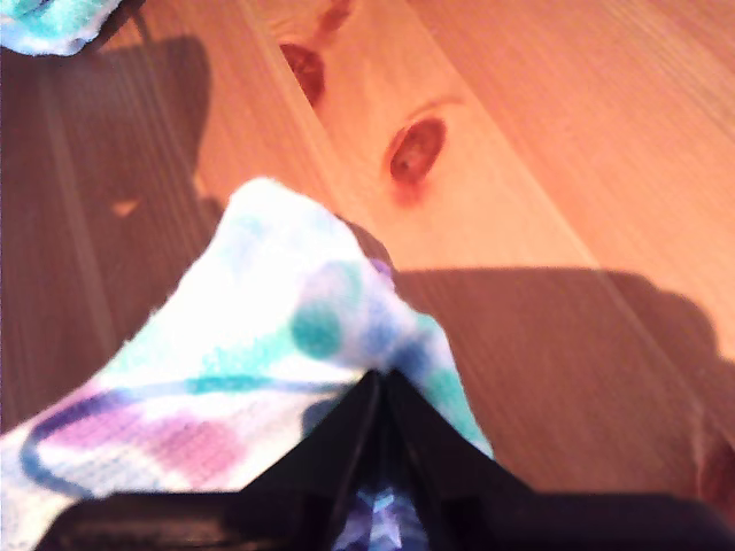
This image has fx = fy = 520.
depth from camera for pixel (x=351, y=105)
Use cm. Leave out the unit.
17.2
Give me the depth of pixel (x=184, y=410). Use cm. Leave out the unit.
13.5
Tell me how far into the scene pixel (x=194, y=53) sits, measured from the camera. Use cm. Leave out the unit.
19.9
